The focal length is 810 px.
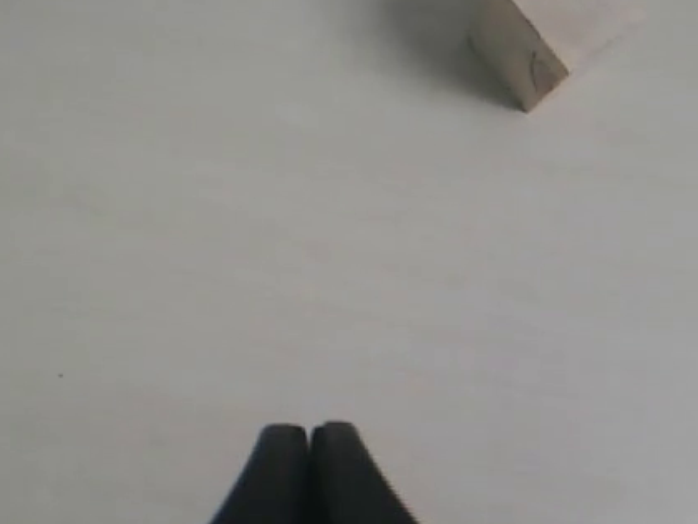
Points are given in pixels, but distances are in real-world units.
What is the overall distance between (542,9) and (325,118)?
85mm

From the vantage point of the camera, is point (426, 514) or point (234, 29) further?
point (234, 29)

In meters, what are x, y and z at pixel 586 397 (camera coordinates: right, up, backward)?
(0.086, -0.049, -0.304)

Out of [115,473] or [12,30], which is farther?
[12,30]

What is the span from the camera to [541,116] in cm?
32.3

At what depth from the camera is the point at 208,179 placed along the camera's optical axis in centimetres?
29.9

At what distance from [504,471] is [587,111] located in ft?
0.47

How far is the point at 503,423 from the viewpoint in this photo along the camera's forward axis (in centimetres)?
29.8

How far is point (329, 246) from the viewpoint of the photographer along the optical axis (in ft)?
0.99

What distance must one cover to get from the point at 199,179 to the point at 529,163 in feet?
0.41

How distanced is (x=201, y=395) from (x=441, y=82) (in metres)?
0.15

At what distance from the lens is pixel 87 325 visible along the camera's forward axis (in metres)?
0.28

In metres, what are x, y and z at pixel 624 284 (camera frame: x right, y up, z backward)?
(0.103, -0.008, -0.315)

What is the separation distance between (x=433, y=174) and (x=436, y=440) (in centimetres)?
9.8

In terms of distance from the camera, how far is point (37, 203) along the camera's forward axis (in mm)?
288

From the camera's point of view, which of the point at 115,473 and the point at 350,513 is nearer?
the point at 350,513

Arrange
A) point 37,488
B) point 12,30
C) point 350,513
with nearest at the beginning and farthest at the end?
point 350,513 → point 37,488 → point 12,30

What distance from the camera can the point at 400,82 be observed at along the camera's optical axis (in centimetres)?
31.8

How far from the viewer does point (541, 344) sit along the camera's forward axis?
0.31 m

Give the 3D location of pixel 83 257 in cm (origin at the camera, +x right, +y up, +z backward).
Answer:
(-9.5, 0.1, -28.7)

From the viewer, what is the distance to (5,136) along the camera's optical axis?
0.29 m

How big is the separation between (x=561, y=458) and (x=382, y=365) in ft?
0.23

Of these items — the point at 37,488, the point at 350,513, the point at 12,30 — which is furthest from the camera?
the point at 12,30
